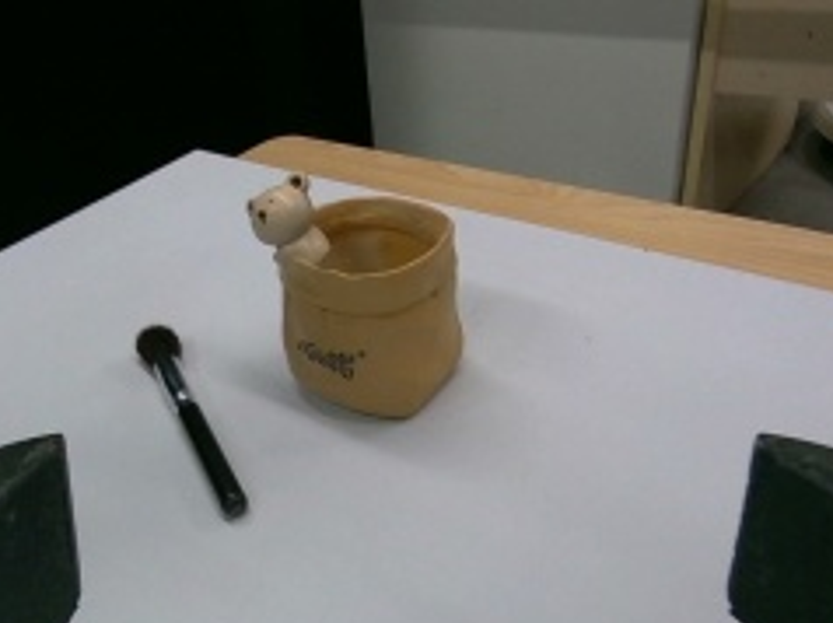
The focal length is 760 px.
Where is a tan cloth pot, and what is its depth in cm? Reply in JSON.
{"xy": [376, 327], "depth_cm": 31.5}
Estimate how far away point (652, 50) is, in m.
1.306
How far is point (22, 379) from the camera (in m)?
0.426
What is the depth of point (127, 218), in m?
0.577
